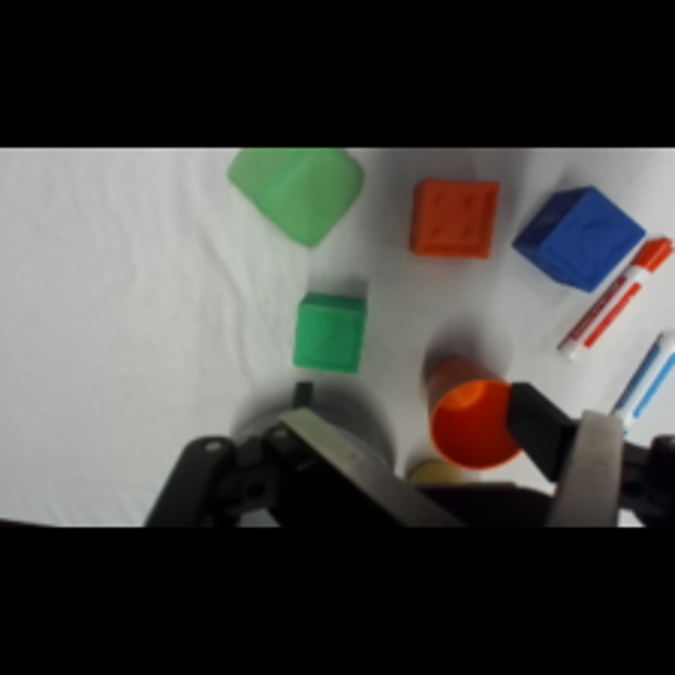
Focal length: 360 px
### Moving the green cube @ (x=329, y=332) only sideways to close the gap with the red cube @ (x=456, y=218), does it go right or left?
Right.

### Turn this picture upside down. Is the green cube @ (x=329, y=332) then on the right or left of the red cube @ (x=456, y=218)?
Right.

